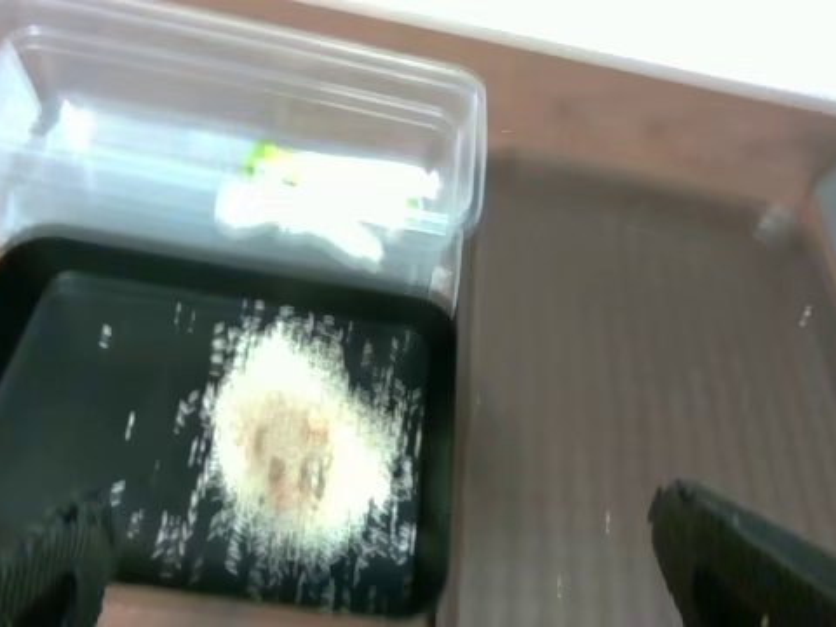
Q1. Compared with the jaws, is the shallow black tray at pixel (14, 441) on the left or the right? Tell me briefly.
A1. The answer is left.

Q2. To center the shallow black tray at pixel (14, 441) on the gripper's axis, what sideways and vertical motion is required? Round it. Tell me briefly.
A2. Shift 8 inches left and 5 inches down.

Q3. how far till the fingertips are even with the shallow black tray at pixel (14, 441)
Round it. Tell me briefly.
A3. Roughly 7 inches.

